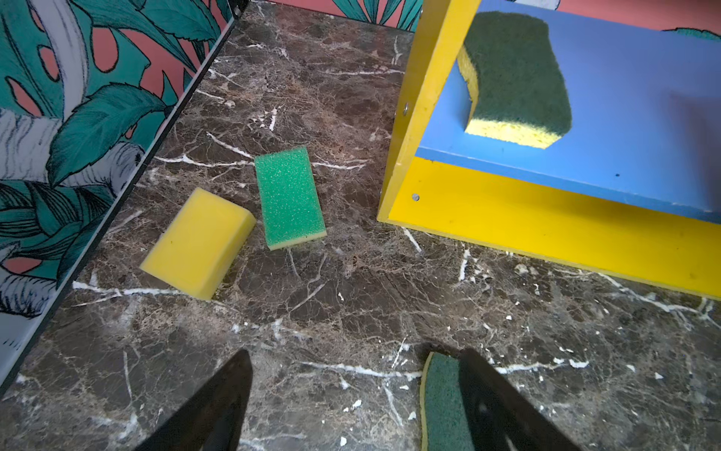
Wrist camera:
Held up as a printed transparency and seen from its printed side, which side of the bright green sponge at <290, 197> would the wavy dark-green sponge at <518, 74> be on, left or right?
Right.
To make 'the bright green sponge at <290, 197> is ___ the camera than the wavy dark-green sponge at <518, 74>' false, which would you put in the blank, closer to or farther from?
Closer to.
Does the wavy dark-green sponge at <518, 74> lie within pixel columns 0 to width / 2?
No.
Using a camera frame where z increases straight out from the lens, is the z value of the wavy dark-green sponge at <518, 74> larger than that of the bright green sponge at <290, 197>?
No.
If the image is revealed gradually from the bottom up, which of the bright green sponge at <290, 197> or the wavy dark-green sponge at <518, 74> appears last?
The wavy dark-green sponge.
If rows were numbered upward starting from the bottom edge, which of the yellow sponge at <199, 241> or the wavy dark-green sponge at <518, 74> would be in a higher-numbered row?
The wavy dark-green sponge.
